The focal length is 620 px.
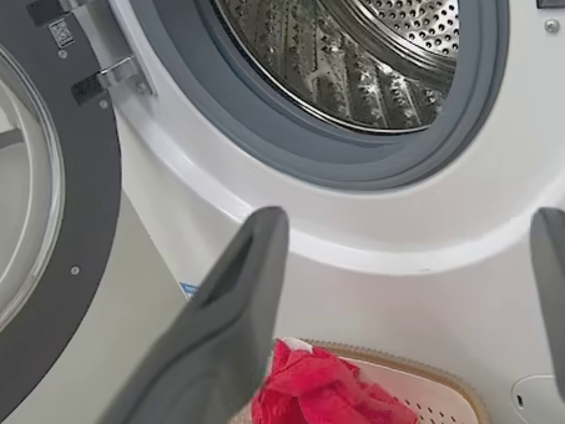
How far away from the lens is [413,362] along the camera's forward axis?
1.715 feet

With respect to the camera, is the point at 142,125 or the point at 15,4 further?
the point at 142,125

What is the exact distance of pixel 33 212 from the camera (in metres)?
0.510

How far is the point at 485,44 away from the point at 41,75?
33.7 centimetres

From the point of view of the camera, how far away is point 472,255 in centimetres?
44.8

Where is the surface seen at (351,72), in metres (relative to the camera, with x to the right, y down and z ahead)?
(0.081, -0.164, 0.710)

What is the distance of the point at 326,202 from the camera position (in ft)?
1.746

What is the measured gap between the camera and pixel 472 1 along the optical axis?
328 mm

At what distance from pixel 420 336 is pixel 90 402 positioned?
46.7 cm

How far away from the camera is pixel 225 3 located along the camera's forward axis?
55.8 centimetres

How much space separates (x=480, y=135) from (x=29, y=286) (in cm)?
35.3

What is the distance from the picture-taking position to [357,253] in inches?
21.23

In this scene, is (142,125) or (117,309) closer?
(142,125)

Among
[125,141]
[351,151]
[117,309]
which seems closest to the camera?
[351,151]

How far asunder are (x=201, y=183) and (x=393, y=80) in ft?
0.875

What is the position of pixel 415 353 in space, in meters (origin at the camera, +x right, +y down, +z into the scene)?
(0.121, 0.127, 0.561)

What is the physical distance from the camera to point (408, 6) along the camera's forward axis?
0.691 meters

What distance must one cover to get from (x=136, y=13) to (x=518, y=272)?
1.187 ft

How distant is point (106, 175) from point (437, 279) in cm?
28.9

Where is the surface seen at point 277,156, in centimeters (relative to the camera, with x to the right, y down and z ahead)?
(-0.3, -4.8, 53.0)

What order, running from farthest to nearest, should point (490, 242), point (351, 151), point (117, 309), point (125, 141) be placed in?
point (117, 309), point (125, 141), point (351, 151), point (490, 242)

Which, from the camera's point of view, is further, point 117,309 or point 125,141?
point 117,309

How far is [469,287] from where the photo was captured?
46.4 centimetres
